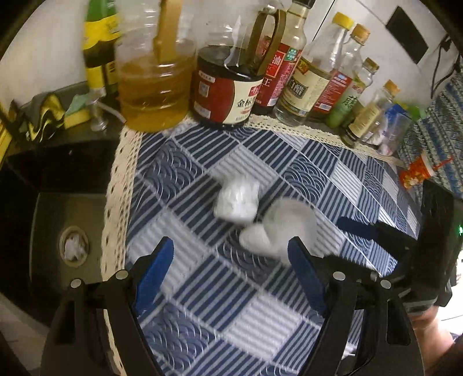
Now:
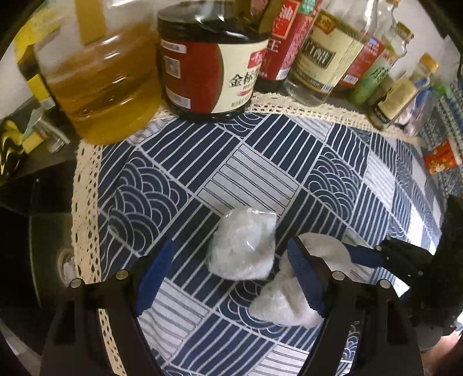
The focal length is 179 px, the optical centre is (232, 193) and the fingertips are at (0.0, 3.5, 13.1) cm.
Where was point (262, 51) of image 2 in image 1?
[258, 85]
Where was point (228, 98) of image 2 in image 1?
[234, 114]
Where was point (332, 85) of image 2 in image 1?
[307, 110]
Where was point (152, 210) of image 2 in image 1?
[177, 176]
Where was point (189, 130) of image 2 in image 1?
[206, 133]
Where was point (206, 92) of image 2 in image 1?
[221, 109]
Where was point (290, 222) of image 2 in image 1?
[270, 196]
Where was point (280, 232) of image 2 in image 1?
[263, 201]
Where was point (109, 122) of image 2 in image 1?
[150, 117]
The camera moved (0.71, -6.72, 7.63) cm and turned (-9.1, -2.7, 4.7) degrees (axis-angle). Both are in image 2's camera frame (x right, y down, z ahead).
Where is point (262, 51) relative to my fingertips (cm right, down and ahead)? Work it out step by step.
In image 1: (258, 85)
Lens distortion: too large to triangulate
Estimated depth: about 11.4 cm
Right of the camera: about 2.6 cm
Down from the camera: about -12.0 cm
Offset = (right, down, depth) - fingertips = (2.6, -12.0, 11.4) - (0.0, 3.5, 13.1) = (2.6, -15.5, -1.7) cm
Between the fingers? no
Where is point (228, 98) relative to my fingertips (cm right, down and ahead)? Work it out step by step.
In image 1: (234, 114)
Lens distortion: large, but it mostly cancels out here
Without the rotation = (234, 114) rotated by (9.1, 2.7, -4.7) degrees = (235, 77)
Disparity in y = 77 - 98 = -21 px
Pixels from centre = 77 - 193 = -116 px
Depth = (focal length * move down - pixels from centre * move ahead) / disparity = (179 * (-6.72) - (-116) * 7.63) / (-21) = (-1202.88 - (-885.08)) / (-21) = -317.8 / (-21) = 15.1 cm
Right of the camera: about -0.4 cm
Down from the camera: about -8.9 cm
Offset = (right, down, depth) - fingertips = (-0.4, -8.9, 15.1) - (0.0, 3.5, 13.1) = (-0.4, -12.4, 2.0) cm
Between the fingers? no
